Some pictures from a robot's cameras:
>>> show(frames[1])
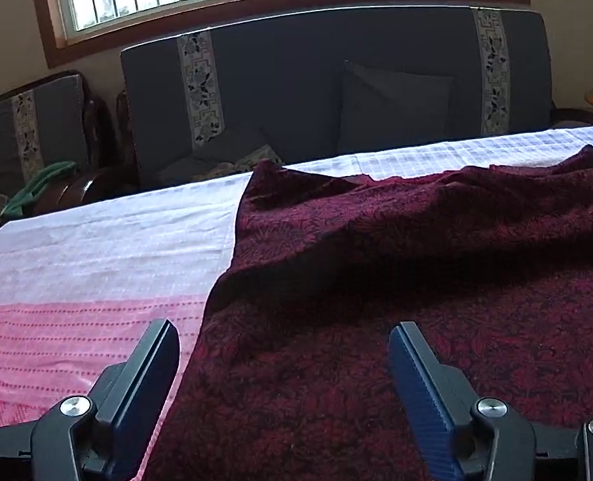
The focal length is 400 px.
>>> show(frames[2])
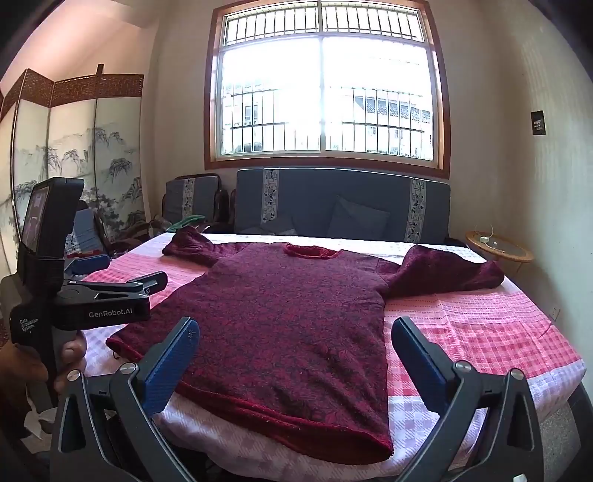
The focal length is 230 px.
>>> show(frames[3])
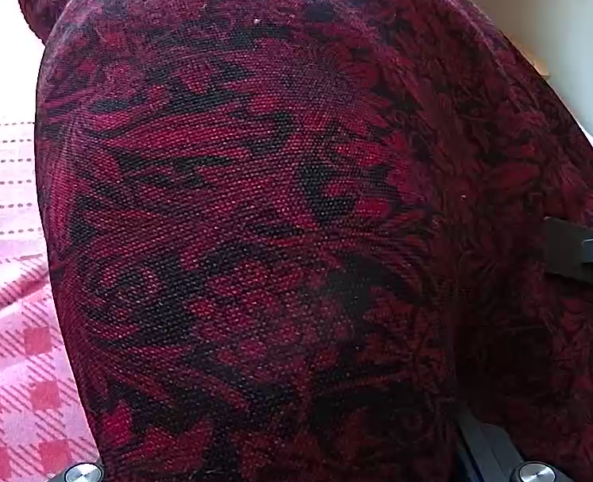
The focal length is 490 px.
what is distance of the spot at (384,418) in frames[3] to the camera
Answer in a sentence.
Looking through the camera, the spot at (384,418) in frames[3] is about 7.4 centimetres away.
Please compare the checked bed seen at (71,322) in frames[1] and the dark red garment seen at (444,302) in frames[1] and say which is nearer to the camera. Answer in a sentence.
Depth-wise, of the checked bed seen at (71,322) in frames[1] and the dark red garment seen at (444,302) in frames[1], the nearer is the dark red garment.
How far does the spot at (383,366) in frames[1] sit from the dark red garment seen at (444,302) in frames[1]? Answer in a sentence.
The distance separating the dark red garment seen at (444,302) in frames[1] and the spot at (383,366) in frames[1] is roughly 7.5 centimetres.
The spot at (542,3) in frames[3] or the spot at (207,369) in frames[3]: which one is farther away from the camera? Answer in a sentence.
Of the spot at (542,3) in frames[3] and the spot at (207,369) in frames[3], the more distant from the viewpoint is the spot at (542,3) in frames[3].
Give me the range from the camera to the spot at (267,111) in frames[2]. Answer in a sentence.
Relative to the camera, the spot at (267,111) in frames[2] sits at a depth of 175.7 centimetres.
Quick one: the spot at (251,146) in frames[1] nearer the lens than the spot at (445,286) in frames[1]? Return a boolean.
False
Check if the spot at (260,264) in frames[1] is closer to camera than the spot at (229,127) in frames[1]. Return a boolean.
True
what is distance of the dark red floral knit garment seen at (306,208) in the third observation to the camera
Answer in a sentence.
The camera sees the dark red floral knit garment seen at (306,208) in the third observation at a depth of 7.6 centimetres.
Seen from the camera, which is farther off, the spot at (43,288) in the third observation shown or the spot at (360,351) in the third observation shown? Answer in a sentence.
Given the spot at (43,288) in the third observation shown and the spot at (360,351) in the third observation shown, the farther one from the lens is the spot at (43,288) in the third observation shown.
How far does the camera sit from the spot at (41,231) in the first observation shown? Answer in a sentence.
The spot at (41,231) in the first observation shown has a depth from the camera of 52.5 centimetres.
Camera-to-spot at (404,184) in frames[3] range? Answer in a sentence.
The distance from the camera to the spot at (404,184) in frames[3] is 8.2 centimetres.
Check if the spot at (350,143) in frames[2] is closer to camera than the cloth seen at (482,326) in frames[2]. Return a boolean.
False
